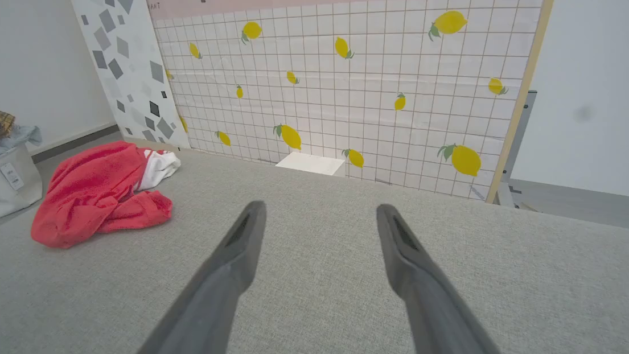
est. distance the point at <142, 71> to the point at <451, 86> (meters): 1.24
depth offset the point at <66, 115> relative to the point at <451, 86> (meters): 0.90
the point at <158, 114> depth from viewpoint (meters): 1.32
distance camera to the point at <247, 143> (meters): 1.16
